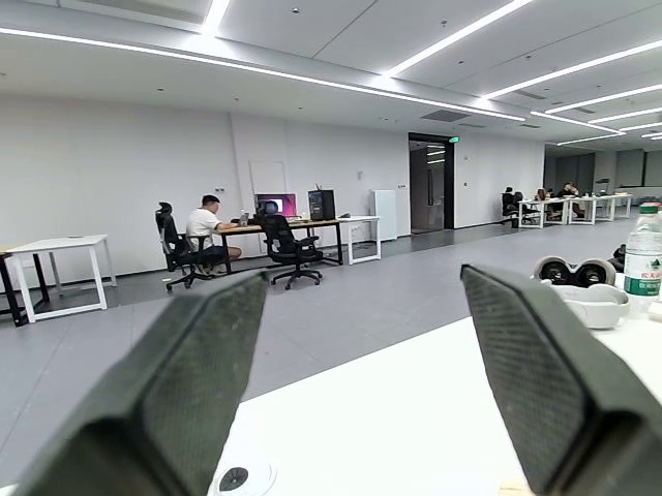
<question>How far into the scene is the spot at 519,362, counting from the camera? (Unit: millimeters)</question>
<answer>67 mm</answer>
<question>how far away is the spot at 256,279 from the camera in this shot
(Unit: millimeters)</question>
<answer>89 mm</answer>
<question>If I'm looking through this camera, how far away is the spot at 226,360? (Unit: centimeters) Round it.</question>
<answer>7 cm</answer>
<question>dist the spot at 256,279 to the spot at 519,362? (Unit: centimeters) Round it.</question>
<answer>7 cm</answer>
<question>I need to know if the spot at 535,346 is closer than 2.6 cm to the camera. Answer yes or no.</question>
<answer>no</answer>
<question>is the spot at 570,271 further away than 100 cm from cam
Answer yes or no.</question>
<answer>no</answer>
